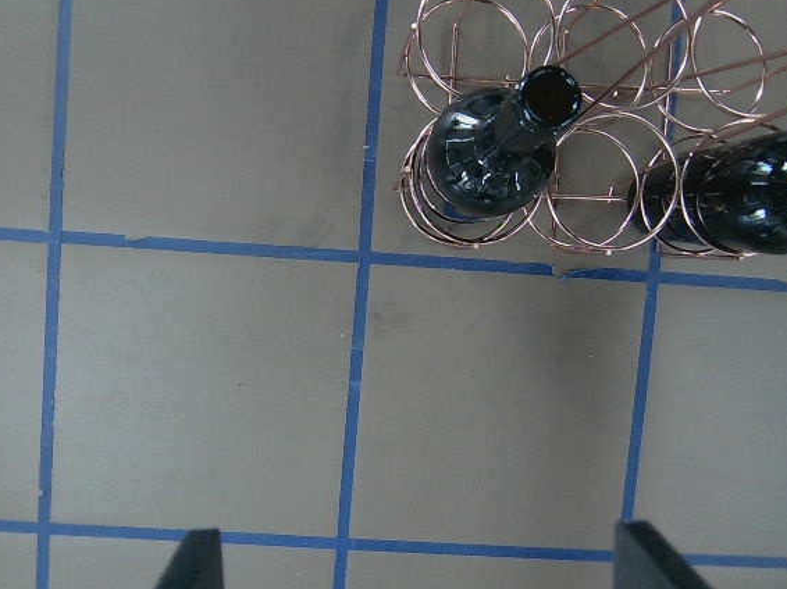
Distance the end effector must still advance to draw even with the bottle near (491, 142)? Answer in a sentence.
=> Ignoring sideways offset, the bottle near (491, 142) is ahead of the fingertips along the tool axis by 17.9 cm.
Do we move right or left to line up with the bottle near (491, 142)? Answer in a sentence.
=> To center on the bottle near (491, 142), the arm must translate right.
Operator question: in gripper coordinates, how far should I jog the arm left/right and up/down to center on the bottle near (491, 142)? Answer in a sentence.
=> The alignment correction needed for the bottle near (491, 142) in gripper coordinates is 5.1 cm to the right and 12.4 cm up.
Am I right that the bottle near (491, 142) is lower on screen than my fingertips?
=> No.
